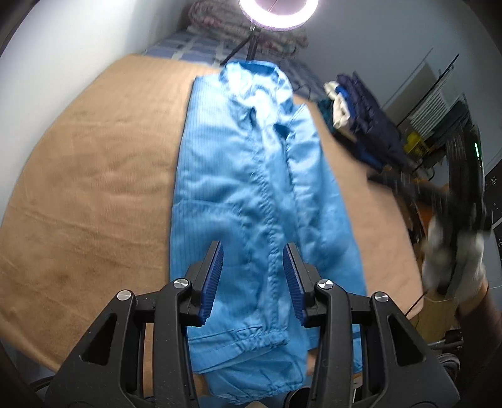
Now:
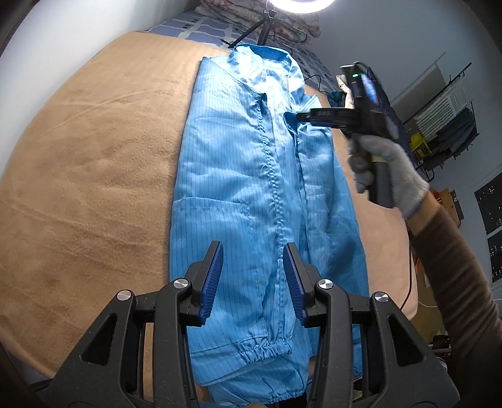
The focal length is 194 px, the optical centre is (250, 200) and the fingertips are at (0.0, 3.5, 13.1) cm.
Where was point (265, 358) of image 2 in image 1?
[260, 347]
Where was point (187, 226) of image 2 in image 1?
[185, 225]
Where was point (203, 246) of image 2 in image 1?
[199, 243]
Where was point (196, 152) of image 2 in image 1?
[192, 163]
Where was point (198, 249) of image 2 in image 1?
[195, 246]
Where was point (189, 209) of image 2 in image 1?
[186, 211]
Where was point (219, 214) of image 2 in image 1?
[213, 215]
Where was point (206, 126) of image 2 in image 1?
[200, 139]
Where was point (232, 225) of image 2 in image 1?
[225, 224]
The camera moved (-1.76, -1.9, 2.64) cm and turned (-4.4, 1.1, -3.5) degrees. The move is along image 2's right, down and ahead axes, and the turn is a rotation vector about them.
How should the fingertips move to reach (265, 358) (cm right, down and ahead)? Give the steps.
Same point in image 1: (260, 347)
Lens distortion: too large to triangulate
Depth ≈ 15.5 cm
Right of the camera ≈ 1.6 cm
Down from the camera ≈ 16.8 cm
From the fingertips = (right, down, depth) − fingertips = (1.6, 16.8, 15.5) − (0.0, 3.5, 13.1) = (1.6, 13.3, 2.4) cm
Between the fingers? no
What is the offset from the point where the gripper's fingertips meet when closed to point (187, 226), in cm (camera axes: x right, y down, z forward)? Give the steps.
Same point in image 1: (185, 225)
Lens distortion: small
Without the rotation = (185, 225) rotated by (4.4, -1.1, 3.5) degrees = (180, 206)
Disparity in y = 206 − 226 = -20 px
Pixels from centre = 206 − 200 = 6 px
Depth = (focal length × move down − pixels from centre × move ahead) ÷ disparity = (194 × (-1.9) − 6 × 2.64) ÷ (-20) = (-368.6 − 15.84) ÷ (-20) = -384.44 ÷ (-20) = 19.2 cm
Right of the camera ≈ -6.5 cm
Down from the camera ≈ 2.6 cm
From the fingertips = (right, down, depth) − fingertips = (-6.5, 2.6, 19.2) − (0.0, 3.5, 13.1) = (-6.5, -0.9, 6.1) cm
Between the fingers? no
